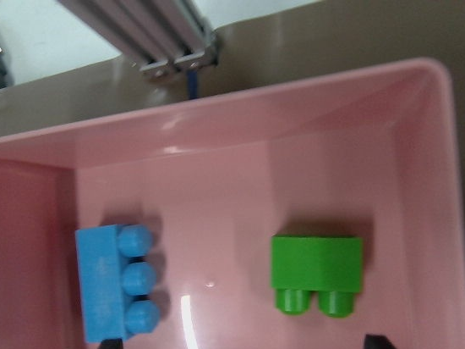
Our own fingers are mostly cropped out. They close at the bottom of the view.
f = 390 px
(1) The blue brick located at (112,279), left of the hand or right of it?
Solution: The blue brick located at (112,279)? left.
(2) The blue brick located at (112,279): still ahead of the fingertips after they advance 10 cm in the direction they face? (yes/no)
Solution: Yes.
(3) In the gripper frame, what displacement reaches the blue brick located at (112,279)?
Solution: It's 9.4 cm to the left, 2.2 cm down and 15.9 cm forward.
